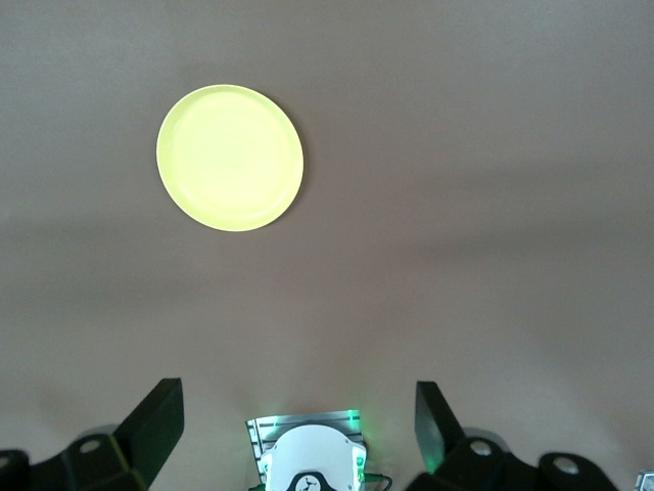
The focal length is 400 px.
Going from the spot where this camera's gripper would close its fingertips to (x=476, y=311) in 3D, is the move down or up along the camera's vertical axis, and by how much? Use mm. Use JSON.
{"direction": "down", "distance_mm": 39}

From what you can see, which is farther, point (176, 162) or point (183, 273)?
point (183, 273)

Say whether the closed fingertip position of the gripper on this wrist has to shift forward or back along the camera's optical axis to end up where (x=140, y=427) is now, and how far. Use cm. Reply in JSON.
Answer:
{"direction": "back", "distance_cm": 4.7}

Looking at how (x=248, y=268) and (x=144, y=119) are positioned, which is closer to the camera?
(x=144, y=119)

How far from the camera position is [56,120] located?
19.38 inches

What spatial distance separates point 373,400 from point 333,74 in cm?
51.2

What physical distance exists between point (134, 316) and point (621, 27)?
753 mm

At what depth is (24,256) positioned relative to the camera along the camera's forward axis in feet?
1.833

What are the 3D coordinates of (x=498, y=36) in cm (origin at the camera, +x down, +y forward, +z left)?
(-25.1, 46.6, -20.1)

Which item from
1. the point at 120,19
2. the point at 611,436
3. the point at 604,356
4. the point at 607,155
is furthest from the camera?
the point at 611,436

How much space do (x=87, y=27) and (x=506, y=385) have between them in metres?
0.786

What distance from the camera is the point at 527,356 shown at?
0.641 metres

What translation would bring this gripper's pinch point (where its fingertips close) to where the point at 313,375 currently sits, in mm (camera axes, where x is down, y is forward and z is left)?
(151, 484, 16)

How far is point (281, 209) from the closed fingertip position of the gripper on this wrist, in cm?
38.3

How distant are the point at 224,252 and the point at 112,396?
13.20 inches

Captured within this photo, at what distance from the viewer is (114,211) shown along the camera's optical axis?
0.537 m

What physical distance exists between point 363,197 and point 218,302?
26.6 centimetres

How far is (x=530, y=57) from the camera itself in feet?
1.562

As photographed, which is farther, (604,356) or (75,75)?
(604,356)

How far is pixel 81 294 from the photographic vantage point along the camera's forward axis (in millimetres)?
583

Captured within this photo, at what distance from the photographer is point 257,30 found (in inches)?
18.08

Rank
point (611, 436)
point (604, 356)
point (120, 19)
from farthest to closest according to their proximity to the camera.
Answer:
point (611, 436) > point (604, 356) > point (120, 19)

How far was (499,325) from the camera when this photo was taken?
618 mm

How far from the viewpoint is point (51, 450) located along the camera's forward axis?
2.287 feet

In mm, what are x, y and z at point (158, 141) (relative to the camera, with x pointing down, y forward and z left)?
(-131, 488, 212)

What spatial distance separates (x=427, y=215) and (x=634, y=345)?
1.387 ft

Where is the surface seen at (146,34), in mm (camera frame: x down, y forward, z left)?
(-249, 459, 214)
